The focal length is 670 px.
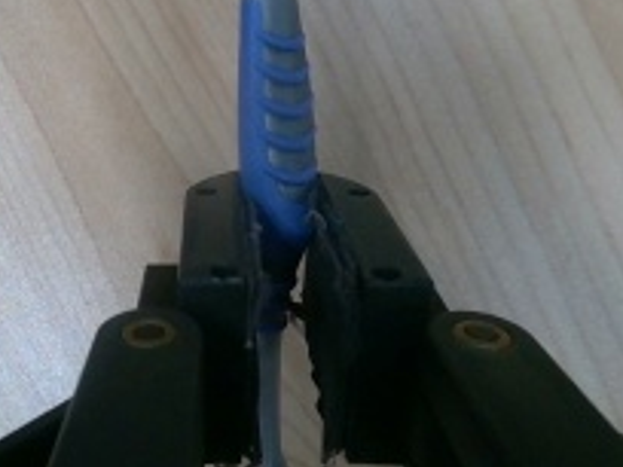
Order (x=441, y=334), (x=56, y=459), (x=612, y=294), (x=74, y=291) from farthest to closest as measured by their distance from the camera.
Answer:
(x=612, y=294) > (x=74, y=291) > (x=441, y=334) > (x=56, y=459)

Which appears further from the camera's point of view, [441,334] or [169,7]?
[169,7]

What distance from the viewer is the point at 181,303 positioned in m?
0.074

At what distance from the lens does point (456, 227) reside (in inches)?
5.67

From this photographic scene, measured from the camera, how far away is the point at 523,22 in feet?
0.480

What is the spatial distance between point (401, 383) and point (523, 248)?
0.252 ft

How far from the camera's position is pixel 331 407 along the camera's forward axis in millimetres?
83

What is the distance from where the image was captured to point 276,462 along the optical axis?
0.097 metres

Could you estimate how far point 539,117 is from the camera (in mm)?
147

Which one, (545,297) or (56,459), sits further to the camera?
(545,297)

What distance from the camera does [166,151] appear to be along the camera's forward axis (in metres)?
0.133

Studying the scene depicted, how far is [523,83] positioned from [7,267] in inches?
4.48

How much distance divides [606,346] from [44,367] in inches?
4.57

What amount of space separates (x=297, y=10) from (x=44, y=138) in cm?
7.2

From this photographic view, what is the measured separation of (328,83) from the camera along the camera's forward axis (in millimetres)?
139

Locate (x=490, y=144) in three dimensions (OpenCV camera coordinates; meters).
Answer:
(0.037, -0.019, 0.145)

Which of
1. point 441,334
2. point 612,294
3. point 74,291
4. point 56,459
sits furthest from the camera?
point 612,294

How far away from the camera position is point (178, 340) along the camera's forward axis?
0.070 metres

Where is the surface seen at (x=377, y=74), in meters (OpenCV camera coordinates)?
(0.013, -0.033, 0.141)

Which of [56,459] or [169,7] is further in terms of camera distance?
[169,7]

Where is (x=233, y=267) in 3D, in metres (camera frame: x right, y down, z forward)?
(-0.009, 0.004, 0.076)

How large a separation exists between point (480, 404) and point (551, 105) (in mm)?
100
